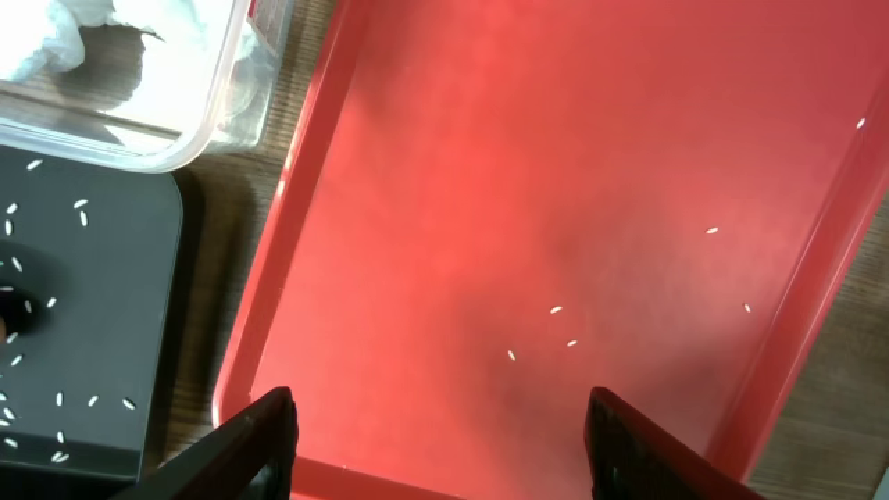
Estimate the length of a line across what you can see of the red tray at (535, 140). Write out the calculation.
Real size ≈ 33.3 cm
Edges: (259, 250), (853, 250)
Apparent size = 853 - 259 = 594 px
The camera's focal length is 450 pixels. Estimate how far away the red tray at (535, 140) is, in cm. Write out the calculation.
Distance = focal length · real size / apparent size = 450 · 33.3 / 594 = 25.2 cm
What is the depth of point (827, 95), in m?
0.246
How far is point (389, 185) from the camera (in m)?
0.228
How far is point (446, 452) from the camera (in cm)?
25.4
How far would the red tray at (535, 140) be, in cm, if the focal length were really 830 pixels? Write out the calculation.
Distance = focal length · real size / apparent size = 830 · 33.3 / 594 = 46.5 cm
